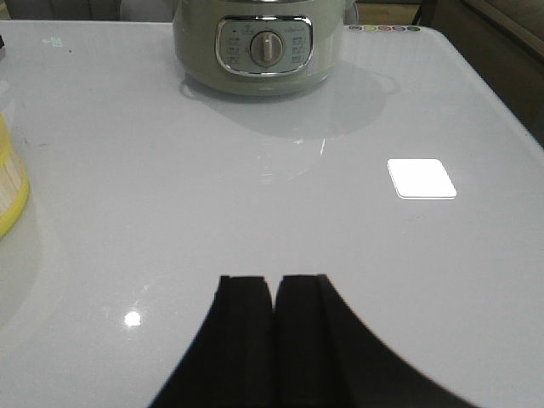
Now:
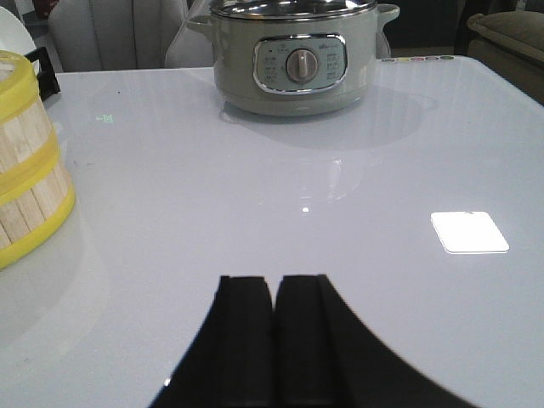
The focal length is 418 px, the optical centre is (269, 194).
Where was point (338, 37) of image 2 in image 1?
[305, 20]
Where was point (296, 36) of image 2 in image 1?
[261, 17]
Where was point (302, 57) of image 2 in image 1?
[267, 40]
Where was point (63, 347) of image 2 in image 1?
[28, 358]
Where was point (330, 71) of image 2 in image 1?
[295, 55]
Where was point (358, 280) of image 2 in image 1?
hidden
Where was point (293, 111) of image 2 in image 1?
[257, 92]
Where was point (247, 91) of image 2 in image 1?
[210, 68]
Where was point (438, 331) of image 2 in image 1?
hidden
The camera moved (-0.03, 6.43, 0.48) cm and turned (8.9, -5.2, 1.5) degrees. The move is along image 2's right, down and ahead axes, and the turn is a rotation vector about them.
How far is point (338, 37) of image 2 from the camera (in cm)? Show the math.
Same point in image 1: (305, 20)
Lens distortion: small
Without the rotation = (305, 20) rotated by (-8.9, 5.2, -1.5) degrees = (337, 89)
Shift in y = 89 - 37 = 52 px
Pixels from centre = 89 - 194 = -105 px
Depth = (focal length * move down - pixels from centre * move ahead) / shift = (418 * 6.43 - (-105) * 0.48) / 52 = (2687.74 - (-50.4)) / 52 = 2738.14 / 52 = 52.7 cm
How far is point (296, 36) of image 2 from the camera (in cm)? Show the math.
Same point in image 1: (261, 17)
Lens distortion: small
Without the rotation = (261, 17) rotated by (-8.9, 5.2, -1.5) degrees = (295, 89)
Shift in y = 89 - 36 = 53 px
Pixels from centre = 89 - 194 = -105 px
Depth = (focal length * move down - pixels from centre * move ahead) / shift = (418 * 6.43 - (-105) * 0.48) / 53 = (2687.74 - (-50.4)) / 53 = 2738.14 / 53 = 51.7 cm
